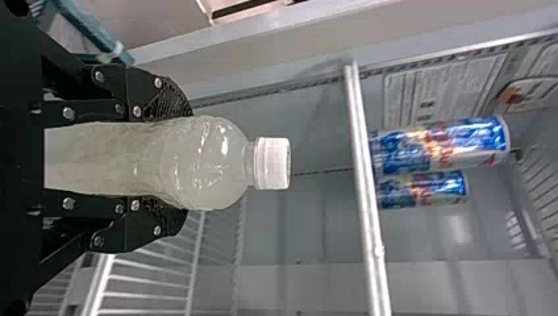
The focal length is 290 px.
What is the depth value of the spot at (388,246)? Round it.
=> 56 centimeters
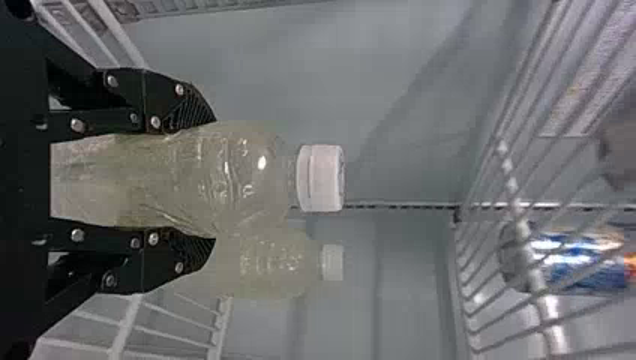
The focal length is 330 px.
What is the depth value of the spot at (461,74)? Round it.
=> 24 centimeters
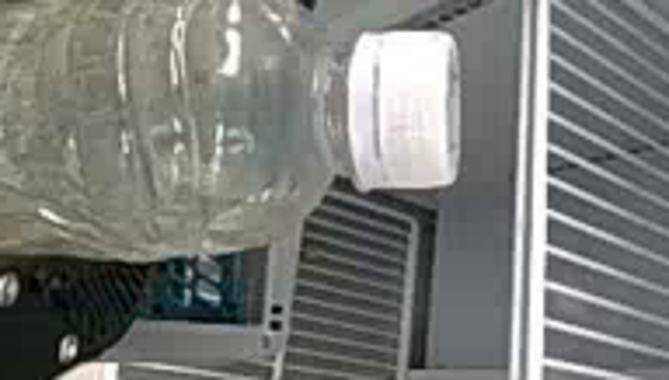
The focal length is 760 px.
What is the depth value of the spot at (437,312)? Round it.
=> 87 centimeters
